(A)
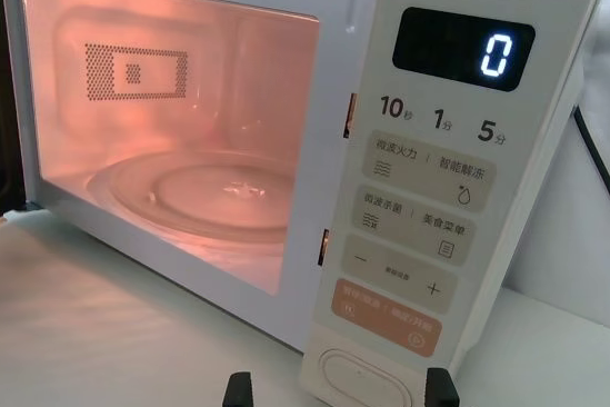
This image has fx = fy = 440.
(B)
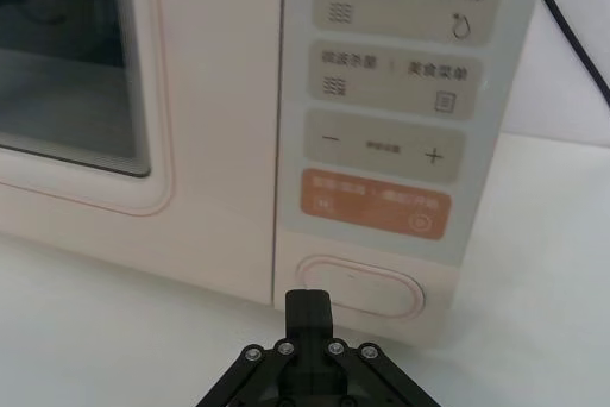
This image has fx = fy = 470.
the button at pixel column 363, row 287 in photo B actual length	5.6 cm
